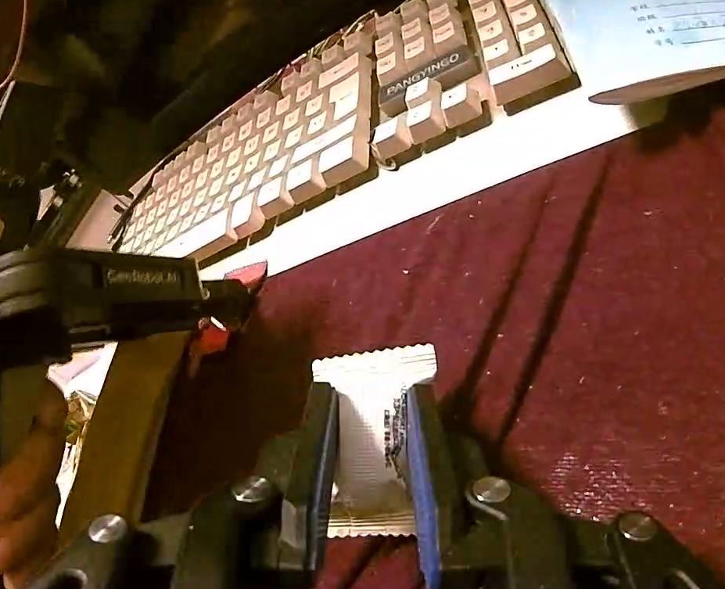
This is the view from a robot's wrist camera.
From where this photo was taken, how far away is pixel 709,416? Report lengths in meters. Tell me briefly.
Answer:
From the lens, pixel 709,416 is about 0.09 meters away.
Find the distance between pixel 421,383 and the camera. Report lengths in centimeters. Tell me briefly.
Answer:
The range from the camera to pixel 421,383 is 12 centimeters.
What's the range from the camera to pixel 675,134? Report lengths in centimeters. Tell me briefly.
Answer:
The distance from the camera to pixel 675,134 is 13 centimeters.
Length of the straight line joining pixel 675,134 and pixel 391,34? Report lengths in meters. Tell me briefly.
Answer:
The 3D distance between pixel 675,134 and pixel 391,34 comes to 0.17 meters.
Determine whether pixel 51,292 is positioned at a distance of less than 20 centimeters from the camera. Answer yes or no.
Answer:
yes
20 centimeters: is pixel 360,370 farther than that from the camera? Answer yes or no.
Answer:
no
